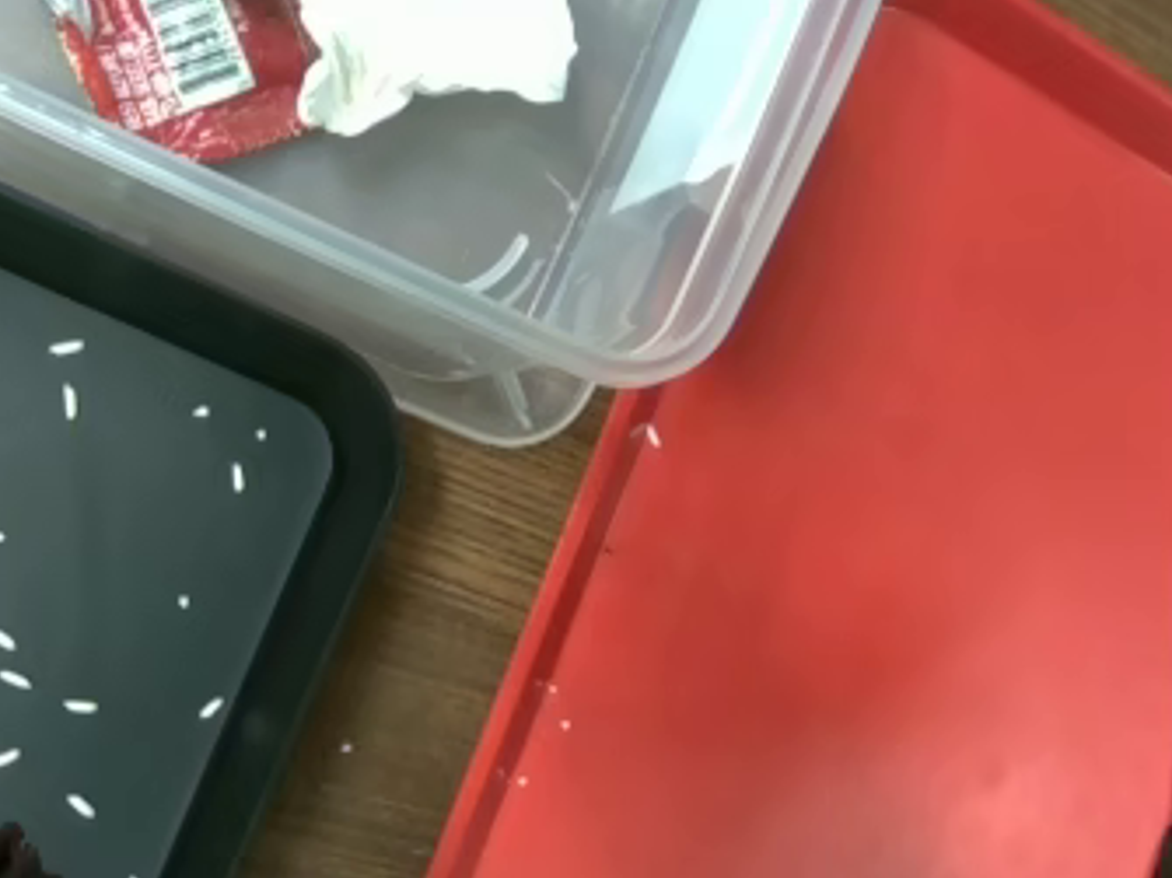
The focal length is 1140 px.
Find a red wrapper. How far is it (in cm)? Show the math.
Pixel: (187, 54)
Edge pixels: (88, 6), (291, 1)
Apparent size = √((291 − 88)² + (6 − 1)²) = 203 px
Actual size ≈ 4.2 cm
Depth = focal length × actual size ÷ apparent size = 1140 × 4.2 ÷ 203 = 23.6 cm
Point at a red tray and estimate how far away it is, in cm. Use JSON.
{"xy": [837, 771], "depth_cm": 31.1}
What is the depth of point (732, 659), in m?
0.301
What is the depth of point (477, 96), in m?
0.274
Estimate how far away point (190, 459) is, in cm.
25.6
